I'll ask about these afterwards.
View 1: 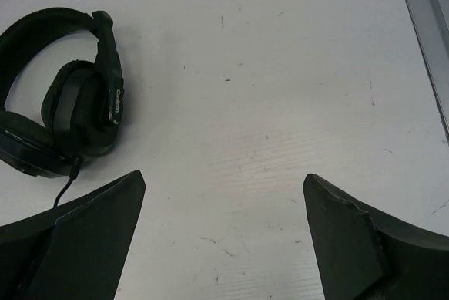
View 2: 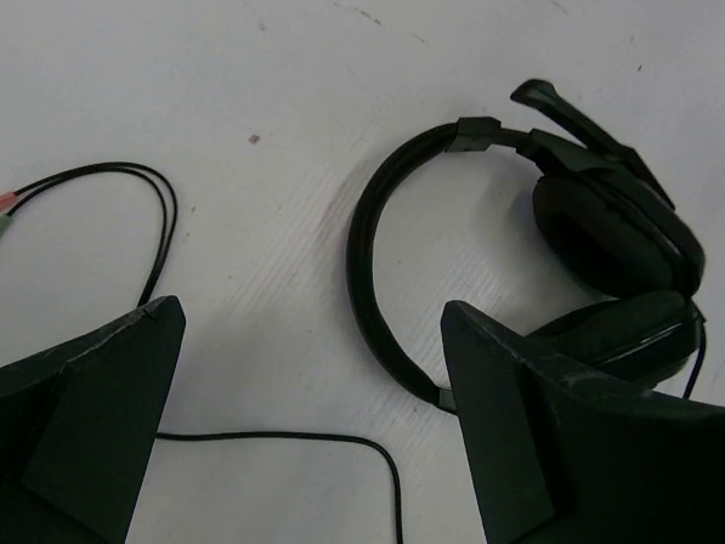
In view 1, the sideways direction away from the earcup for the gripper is right.
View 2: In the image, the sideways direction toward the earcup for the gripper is right.
